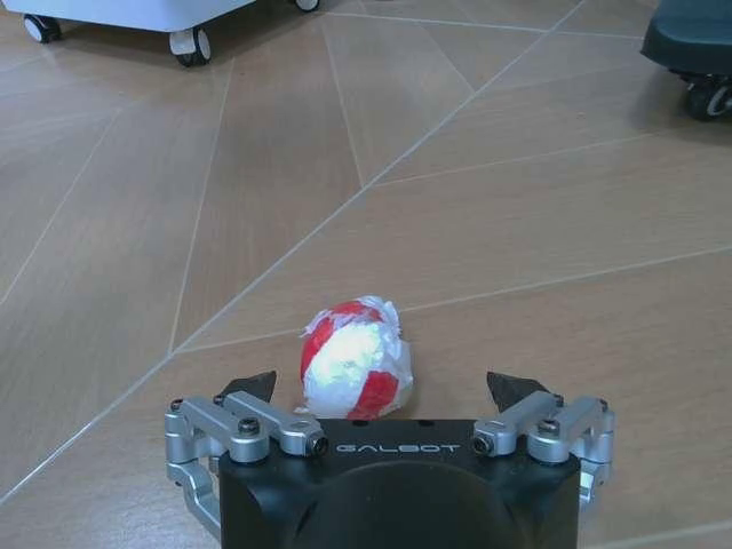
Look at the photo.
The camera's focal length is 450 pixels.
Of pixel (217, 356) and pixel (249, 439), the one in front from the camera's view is pixel (249, 439).
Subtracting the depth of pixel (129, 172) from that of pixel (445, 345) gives -20cm.
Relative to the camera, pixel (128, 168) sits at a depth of 46cm.
